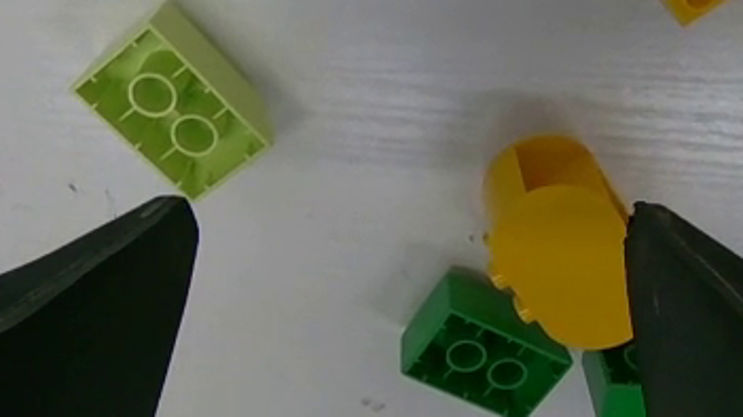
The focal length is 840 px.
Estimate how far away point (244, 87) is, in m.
0.24
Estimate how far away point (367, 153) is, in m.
0.26
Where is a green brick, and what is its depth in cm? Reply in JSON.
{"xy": [487, 343], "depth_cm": 27.2}
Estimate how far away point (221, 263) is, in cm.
27.7
